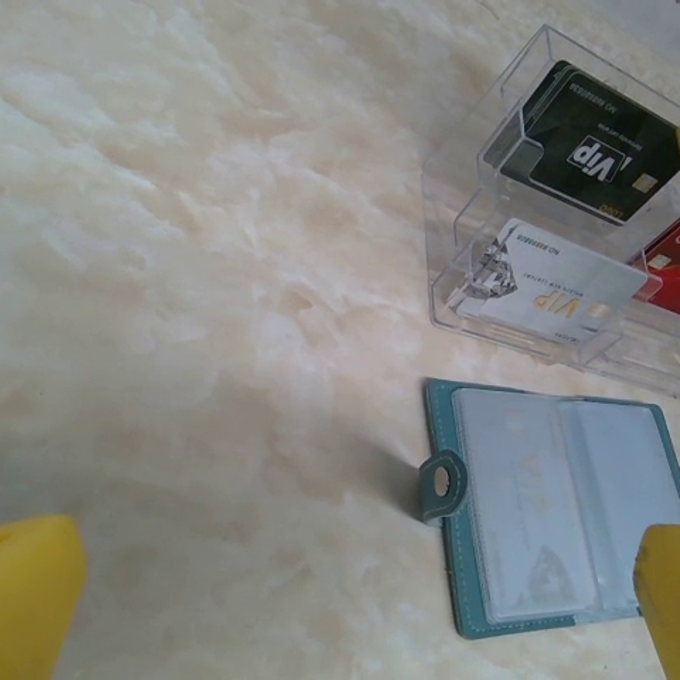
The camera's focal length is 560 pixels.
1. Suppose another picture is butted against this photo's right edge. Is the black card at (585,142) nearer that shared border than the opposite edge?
yes
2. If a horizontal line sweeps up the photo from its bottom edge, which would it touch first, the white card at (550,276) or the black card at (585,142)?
the white card
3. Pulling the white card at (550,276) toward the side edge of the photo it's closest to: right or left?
right
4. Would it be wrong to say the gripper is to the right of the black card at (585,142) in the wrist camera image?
yes
